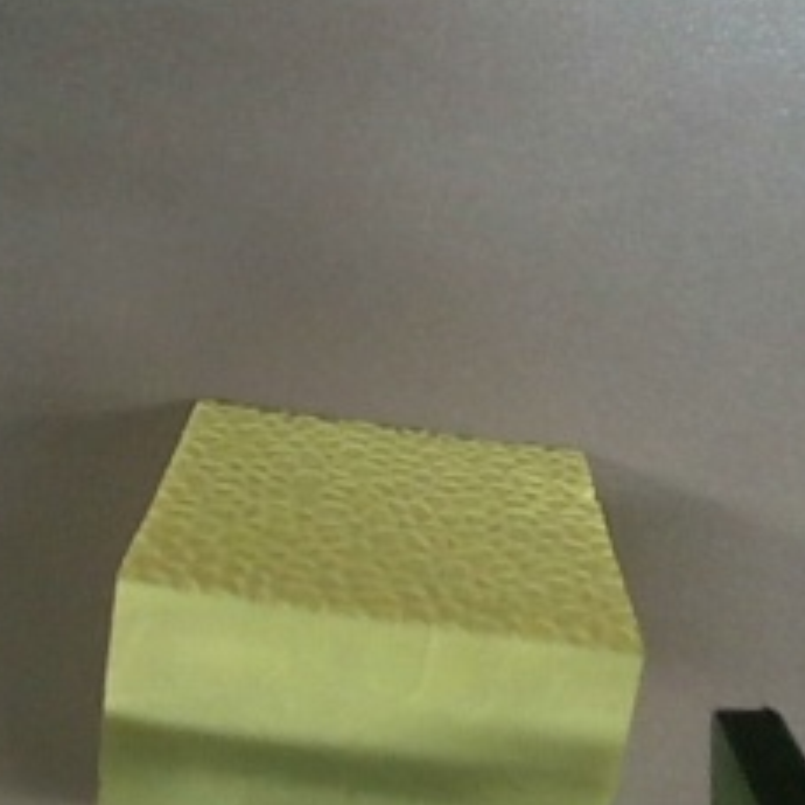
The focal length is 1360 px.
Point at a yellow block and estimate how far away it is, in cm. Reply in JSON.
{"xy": [376, 652], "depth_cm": 15.1}
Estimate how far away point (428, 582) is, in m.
0.161
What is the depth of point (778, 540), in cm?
20.7
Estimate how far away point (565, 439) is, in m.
0.205
